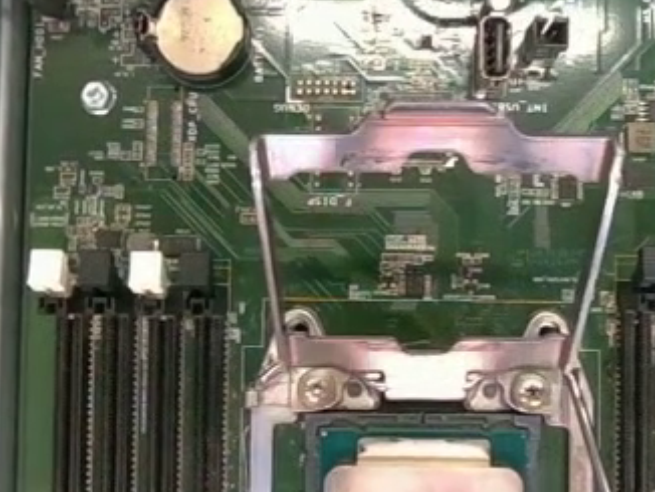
> Say the depth of the green motherboard at (360, 7).
18.3 cm
> What's the camera's distance to the cpu cover at (441, 149)?
17.8 cm
> In the actual world, the cpu cover at (441, 149) is how far from the green motherboard at (360, 7)?
3.8 cm
> At what distance from the camera does the surface at (232, 163) appear?
18.3 cm
> Along the viewing direction, how far away is the surface at (441, 478)?
16.4 cm
> How far apart, point to point, are the surface at (242, 474) and the surface at (513, 404)?
6.1 cm
